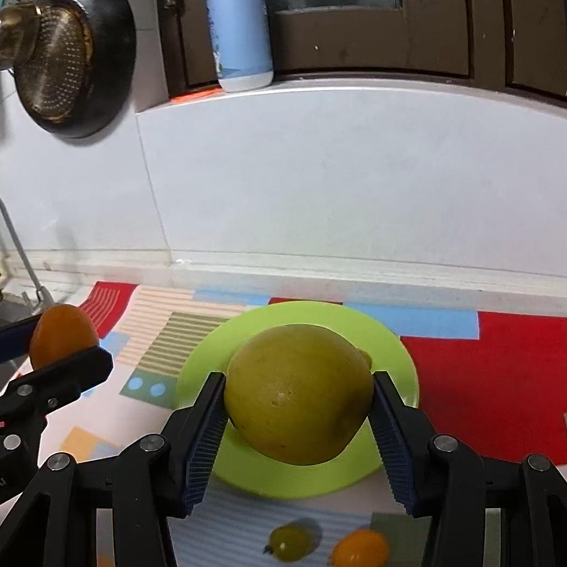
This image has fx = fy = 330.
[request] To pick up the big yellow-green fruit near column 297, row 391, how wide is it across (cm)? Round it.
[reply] I'd put it at 5 centimetres.
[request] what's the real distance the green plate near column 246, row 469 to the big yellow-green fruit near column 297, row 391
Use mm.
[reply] My estimate is 176 millimetres.
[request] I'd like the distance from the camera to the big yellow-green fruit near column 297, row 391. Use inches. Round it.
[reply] The big yellow-green fruit near column 297, row 391 sits about 4 inches away.
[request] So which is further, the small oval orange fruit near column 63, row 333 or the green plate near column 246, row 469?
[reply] The green plate.
